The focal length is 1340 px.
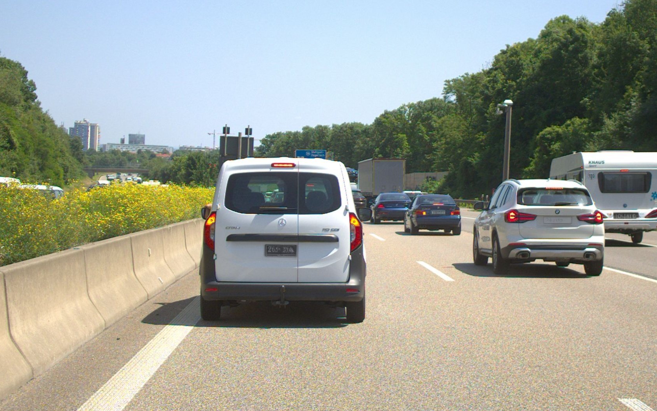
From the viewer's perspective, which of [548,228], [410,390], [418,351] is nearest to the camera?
[410,390]

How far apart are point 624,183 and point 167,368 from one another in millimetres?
26315

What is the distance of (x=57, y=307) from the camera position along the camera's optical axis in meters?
11.6

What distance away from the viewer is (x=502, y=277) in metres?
22.7

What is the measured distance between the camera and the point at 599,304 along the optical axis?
17658 millimetres

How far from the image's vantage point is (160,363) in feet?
37.2

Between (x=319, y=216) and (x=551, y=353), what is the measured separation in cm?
277

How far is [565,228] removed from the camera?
2218 centimetres

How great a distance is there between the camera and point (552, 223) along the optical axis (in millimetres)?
22230

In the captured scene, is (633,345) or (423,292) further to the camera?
(423,292)

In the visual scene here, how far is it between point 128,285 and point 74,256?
3.12 meters

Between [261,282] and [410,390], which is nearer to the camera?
[410,390]

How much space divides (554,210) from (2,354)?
14.2m

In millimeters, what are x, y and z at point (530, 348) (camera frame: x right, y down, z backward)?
(1902, 1339, -12606)

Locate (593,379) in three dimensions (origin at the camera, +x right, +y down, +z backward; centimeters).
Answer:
(211, 138, -1065)

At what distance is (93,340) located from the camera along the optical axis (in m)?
12.2

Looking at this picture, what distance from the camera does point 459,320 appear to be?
15.3 meters

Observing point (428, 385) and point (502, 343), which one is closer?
point (428, 385)

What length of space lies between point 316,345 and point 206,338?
1118 mm

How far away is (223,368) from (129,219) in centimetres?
883

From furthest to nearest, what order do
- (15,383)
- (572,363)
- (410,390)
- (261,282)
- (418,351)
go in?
(261,282) > (418,351) > (572,363) > (410,390) > (15,383)

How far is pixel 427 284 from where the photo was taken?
20.9 metres

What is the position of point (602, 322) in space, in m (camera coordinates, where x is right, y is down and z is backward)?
(3.10, 1.32, -15.14)
